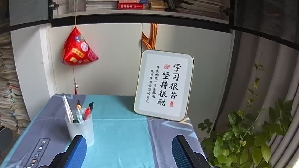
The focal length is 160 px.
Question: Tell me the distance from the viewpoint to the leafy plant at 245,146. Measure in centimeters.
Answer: I'd estimate 53.6 centimeters.

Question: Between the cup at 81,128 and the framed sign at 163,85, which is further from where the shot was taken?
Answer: Probably the framed sign.

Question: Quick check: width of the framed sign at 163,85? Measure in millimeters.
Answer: Approximately 194 millimeters.

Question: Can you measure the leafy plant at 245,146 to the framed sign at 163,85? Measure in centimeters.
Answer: My estimate is 44.6 centimeters.

